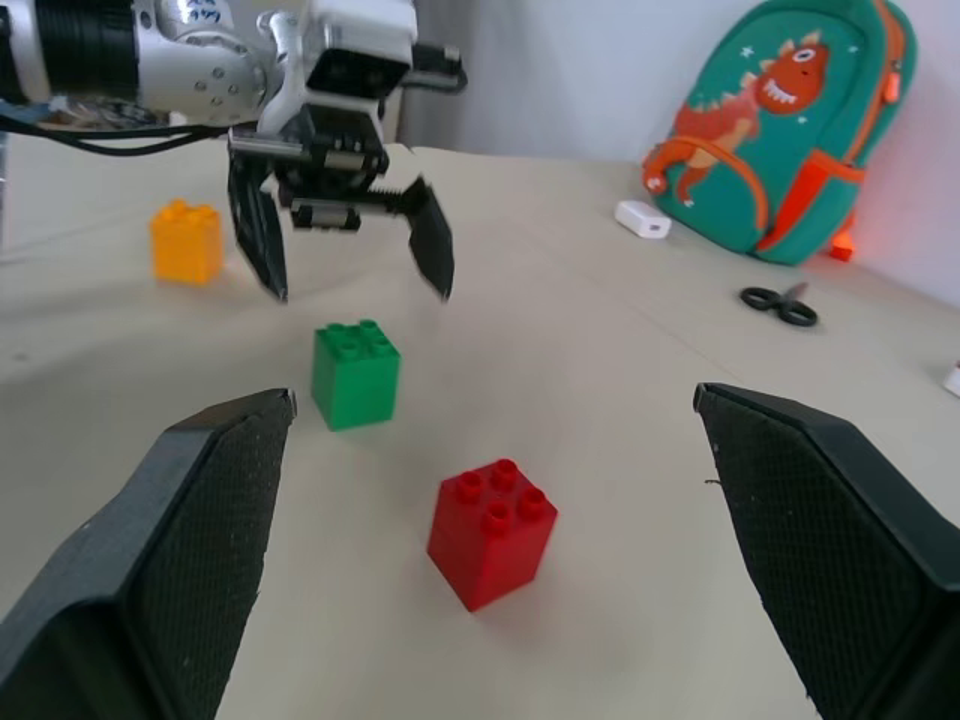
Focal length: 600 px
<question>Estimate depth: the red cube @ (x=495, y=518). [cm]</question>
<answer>20.6 centimeters</answer>
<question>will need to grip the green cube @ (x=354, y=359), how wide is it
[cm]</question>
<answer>4.1 centimeters</answer>
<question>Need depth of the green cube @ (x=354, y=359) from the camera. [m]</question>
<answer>0.267 meters</answer>
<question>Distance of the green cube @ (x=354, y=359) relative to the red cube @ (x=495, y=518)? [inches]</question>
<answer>4.0 inches</answer>
